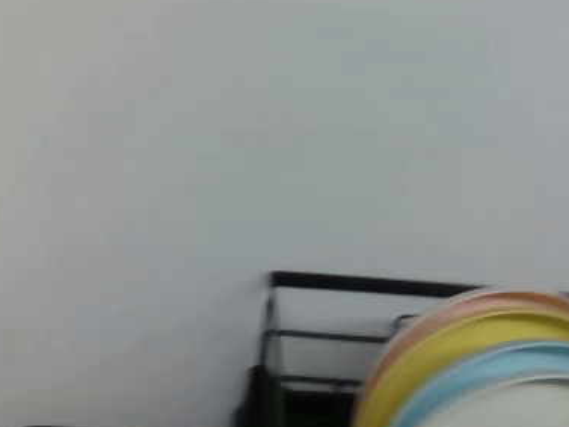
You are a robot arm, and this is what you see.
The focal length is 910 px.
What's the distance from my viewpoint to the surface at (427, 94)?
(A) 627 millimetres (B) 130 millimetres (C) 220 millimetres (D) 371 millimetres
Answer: A
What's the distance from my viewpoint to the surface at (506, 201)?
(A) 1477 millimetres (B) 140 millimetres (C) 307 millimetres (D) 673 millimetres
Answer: D
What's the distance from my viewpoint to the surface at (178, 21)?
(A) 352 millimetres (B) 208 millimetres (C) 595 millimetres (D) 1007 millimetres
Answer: C
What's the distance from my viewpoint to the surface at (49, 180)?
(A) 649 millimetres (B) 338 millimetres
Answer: A
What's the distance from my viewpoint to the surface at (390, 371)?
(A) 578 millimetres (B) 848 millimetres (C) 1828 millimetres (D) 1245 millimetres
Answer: A
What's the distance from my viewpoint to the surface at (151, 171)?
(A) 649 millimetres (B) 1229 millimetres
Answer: A
